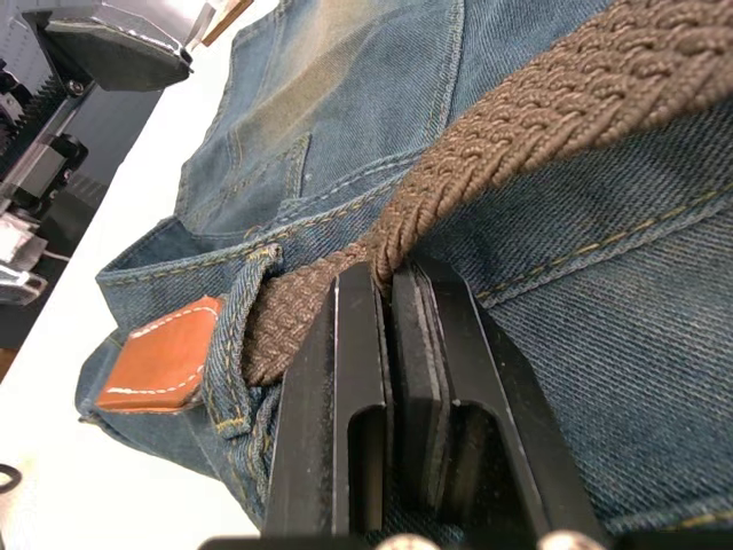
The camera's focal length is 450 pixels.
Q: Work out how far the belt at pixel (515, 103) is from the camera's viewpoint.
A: 79 millimetres
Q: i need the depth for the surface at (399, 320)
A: 70 millimetres
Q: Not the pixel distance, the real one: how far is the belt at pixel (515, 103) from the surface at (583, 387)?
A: 52 millimetres
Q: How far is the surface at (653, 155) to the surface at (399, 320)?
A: 58 millimetres
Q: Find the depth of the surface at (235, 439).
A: 94 millimetres
